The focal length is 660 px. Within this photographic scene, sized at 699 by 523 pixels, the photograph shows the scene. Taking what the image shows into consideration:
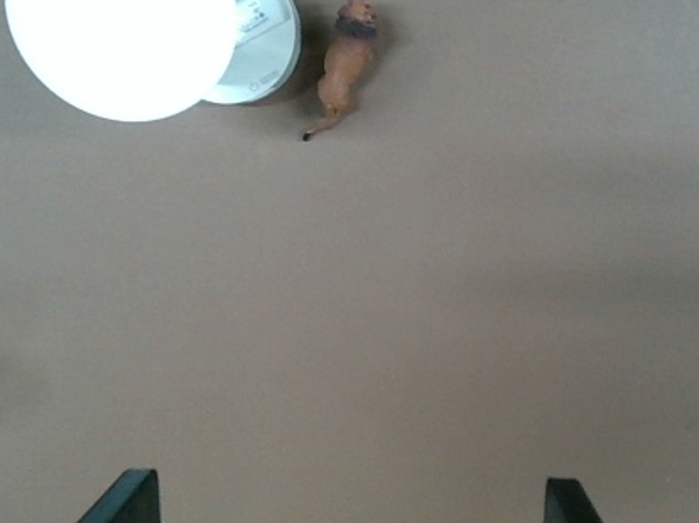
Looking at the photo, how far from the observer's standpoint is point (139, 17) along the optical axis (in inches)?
14.26

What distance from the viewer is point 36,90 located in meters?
0.597

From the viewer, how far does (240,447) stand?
2.192ft

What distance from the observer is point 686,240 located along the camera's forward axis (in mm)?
589

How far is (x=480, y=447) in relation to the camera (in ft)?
2.135

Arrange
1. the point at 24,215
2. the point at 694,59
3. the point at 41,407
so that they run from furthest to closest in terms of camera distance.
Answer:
the point at 41,407, the point at 24,215, the point at 694,59

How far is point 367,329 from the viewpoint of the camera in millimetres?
629

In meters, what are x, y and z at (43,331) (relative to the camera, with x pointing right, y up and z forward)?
(-0.296, -0.068, 0.652)

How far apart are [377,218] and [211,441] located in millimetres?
283

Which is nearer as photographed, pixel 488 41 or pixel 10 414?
pixel 488 41

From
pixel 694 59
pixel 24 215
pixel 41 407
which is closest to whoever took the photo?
pixel 694 59

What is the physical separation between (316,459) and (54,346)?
0.280 m

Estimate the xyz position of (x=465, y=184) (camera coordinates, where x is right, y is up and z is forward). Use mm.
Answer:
(106, 70, 591)

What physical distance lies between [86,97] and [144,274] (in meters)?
0.289

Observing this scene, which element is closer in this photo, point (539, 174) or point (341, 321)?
point (539, 174)

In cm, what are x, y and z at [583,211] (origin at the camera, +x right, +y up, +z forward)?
(21.6, 4.6, 58.9)

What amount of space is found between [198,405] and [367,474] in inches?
7.24

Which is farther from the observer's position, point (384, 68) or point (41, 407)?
point (41, 407)

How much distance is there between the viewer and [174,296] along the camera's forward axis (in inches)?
24.95

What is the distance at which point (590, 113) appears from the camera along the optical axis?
0.568 meters

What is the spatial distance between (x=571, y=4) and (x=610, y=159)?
0.456 feet

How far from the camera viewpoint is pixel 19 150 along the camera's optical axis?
61.0 centimetres

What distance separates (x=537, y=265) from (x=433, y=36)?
228mm
